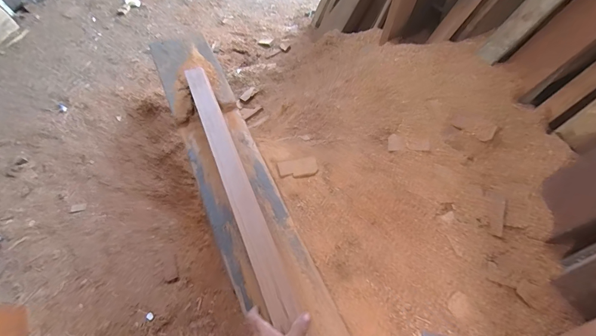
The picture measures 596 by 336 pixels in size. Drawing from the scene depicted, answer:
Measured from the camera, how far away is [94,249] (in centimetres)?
150.1

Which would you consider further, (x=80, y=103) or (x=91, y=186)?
(x=80, y=103)

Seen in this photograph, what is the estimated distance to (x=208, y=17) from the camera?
8.268 feet

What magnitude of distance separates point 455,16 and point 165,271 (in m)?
1.405

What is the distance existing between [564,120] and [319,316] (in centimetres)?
78.6

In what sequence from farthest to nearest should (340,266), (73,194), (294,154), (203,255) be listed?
(73,194)
(203,255)
(294,154)
(340,266)

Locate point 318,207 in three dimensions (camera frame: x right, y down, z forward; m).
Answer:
(0.050, 0.099, 0.854)

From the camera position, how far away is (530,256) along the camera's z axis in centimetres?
82.9

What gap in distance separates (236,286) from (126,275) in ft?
2.989

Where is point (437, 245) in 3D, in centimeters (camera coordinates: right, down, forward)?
(32.9, 18.2, 81.0)

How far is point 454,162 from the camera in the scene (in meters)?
0.891

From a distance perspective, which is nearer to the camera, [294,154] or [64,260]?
[294,154]

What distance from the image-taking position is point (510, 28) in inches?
35.11

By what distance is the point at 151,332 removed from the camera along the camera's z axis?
1289mm

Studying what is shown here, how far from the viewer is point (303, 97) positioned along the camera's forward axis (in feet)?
4.077

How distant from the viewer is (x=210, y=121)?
0.854m

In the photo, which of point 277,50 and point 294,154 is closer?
point 294,154

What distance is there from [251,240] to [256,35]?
1.933 m

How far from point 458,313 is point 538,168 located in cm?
40.7

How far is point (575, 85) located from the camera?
879mm

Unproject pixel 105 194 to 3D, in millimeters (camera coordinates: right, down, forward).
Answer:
(-931, 129, 1661)

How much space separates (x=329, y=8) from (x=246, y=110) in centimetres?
85.6

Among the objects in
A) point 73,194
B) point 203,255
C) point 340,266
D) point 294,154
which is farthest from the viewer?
point 73,194
